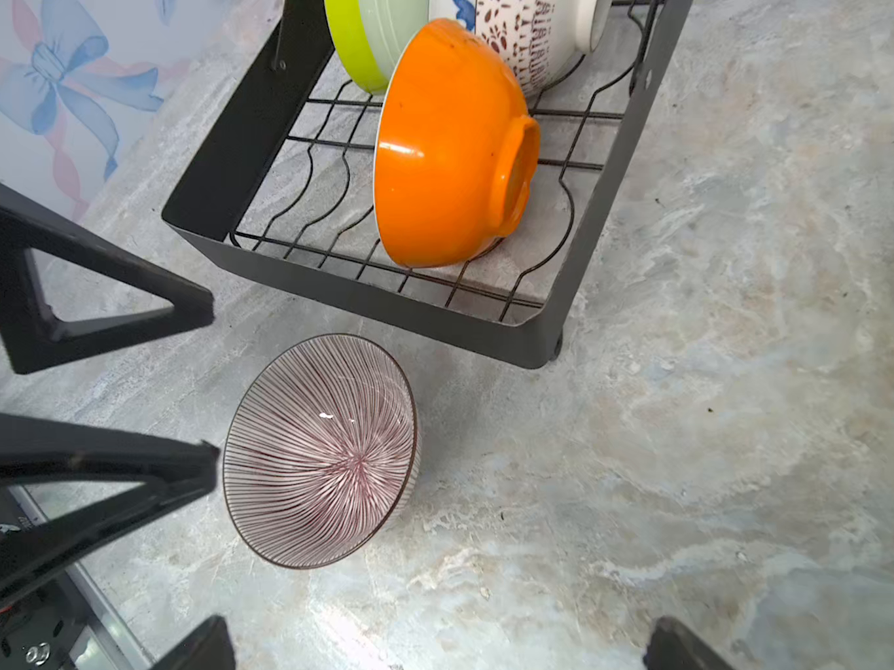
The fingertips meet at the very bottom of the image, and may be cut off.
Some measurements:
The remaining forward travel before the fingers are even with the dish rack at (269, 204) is 36.2cm.
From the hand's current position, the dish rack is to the left.
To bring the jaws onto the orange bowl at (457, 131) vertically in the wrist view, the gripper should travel 9.8cm up.
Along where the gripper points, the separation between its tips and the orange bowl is 18.1cm.
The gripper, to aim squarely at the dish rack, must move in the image up.
